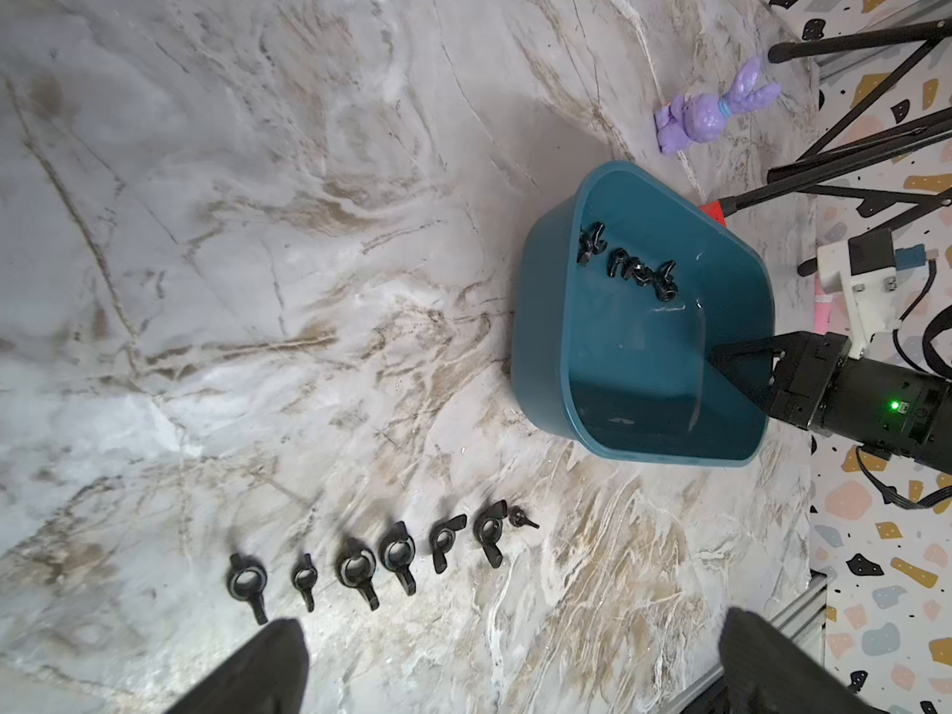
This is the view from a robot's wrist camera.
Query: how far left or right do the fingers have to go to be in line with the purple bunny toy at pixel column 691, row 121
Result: 14.5 centimeters right, roughly.
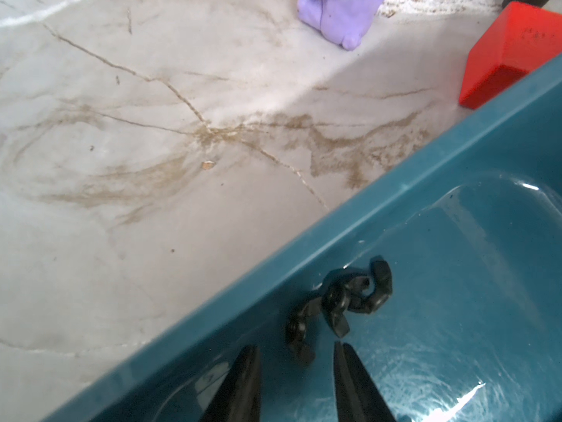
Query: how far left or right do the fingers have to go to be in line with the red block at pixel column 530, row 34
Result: 8.8 centimeters right, roughly.
